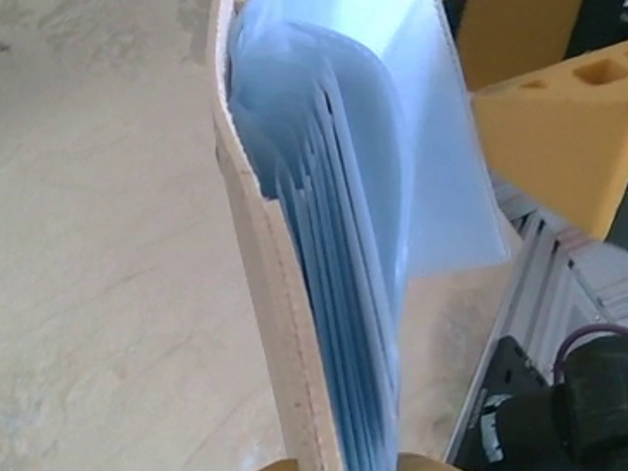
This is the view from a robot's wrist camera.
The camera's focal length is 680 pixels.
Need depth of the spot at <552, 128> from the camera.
Approx. 14.4 centimeters
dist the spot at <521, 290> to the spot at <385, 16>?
Approx. 56.2 centimeters
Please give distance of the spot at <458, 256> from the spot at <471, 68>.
Approx. 7.6 centimeters
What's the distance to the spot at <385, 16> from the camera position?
Approx. 12.8 centimeters
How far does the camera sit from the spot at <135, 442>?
Approx. 32.1 centimeters
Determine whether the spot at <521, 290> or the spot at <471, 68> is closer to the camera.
The spot at <471, 68>
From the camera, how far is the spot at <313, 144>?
Approx. 8.2 centimeters
